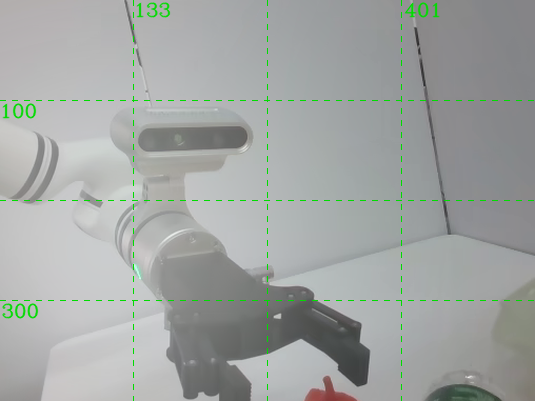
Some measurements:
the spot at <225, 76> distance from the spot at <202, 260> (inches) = 19.3
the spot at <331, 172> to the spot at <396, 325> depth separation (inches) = 10.1
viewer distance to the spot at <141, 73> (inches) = 33.2
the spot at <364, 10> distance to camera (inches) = 35.7
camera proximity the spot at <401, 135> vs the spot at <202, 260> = spot at <202, 260>
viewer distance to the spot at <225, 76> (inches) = 34.3
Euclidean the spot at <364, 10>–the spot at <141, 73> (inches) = 12.9
